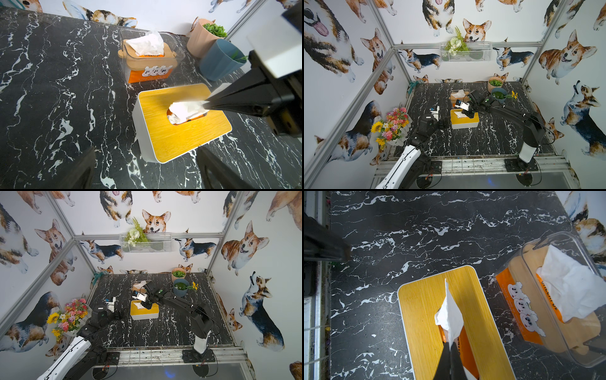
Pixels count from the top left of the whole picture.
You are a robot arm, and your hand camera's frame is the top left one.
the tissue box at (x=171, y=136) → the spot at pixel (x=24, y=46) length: 0.442 m
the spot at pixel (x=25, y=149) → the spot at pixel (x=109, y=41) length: 0.361 m
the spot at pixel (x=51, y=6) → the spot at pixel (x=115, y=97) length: 0.418 m
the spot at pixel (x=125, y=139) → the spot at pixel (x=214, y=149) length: 0.265 m
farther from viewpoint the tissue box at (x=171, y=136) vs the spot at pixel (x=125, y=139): The spot at pixel (x=125, y=139)
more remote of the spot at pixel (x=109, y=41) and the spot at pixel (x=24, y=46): The spot at pixel (x=109, y=41)
